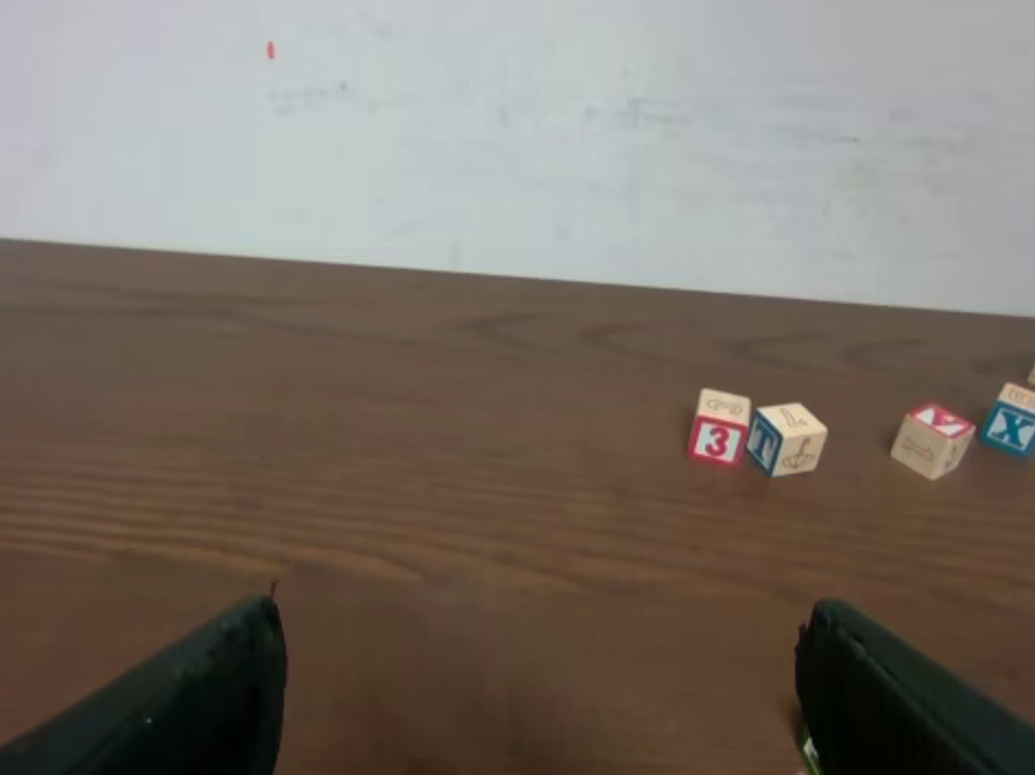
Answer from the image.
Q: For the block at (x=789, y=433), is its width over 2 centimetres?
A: Yes.
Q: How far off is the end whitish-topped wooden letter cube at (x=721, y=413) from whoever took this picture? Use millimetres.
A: Somewhere near 395 millimetres.
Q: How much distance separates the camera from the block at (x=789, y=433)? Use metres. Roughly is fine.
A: It's 0.39 metres away.
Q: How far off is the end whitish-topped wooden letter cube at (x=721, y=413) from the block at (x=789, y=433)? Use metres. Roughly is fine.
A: Close to 0.04 metres.
